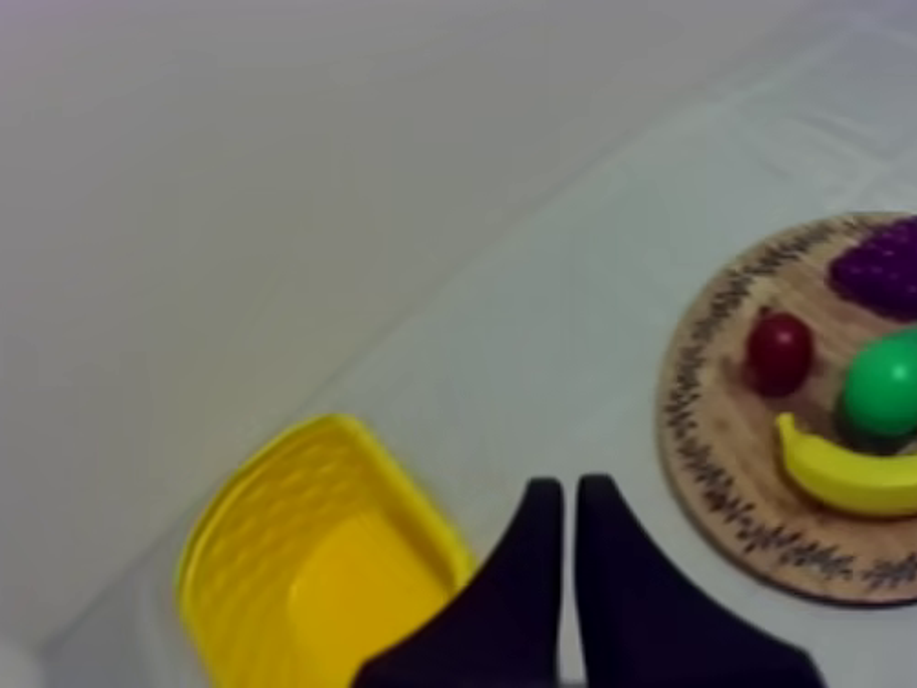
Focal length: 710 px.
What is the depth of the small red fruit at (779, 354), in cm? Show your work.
True size ≈ 6.0 cm
Edge pixels: (779, 313), (779, 396)
Size in the image = 396 − 313 = 83 px
Depth = focal length × true size / size in the image = 710 × 6.0 / 83 = 51.3 cm
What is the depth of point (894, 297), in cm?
49.4
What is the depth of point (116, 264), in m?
0.503
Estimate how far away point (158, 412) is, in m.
0.581
